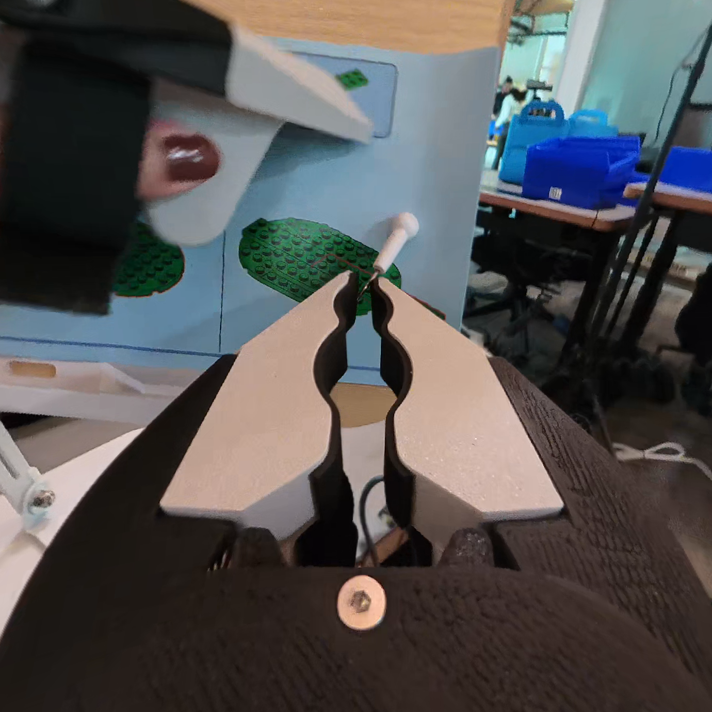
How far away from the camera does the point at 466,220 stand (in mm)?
152

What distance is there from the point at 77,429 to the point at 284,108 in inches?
14.61

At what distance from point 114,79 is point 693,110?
2.326 metres

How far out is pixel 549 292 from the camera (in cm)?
157.0

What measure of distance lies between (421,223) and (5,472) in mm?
286

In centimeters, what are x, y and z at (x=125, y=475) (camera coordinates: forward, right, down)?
(7.3, -3.8, 1.9)

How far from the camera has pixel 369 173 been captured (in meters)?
0.150

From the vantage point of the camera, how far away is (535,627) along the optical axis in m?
0.051

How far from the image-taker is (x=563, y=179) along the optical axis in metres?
1.314

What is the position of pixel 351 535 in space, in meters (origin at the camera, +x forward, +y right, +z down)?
(0.299, -0.002, 0.120)

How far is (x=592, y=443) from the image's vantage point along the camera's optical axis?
0.247 feet

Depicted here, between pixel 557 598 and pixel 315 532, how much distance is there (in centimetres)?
25.8

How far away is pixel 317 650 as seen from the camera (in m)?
0.050

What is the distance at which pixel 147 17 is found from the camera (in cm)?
7.2

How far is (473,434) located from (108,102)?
0.099 m

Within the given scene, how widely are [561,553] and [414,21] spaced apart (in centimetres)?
16.7

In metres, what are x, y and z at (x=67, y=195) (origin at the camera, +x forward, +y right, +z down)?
(0.084, -0.059, -0.033)

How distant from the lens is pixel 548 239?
134.6 cm
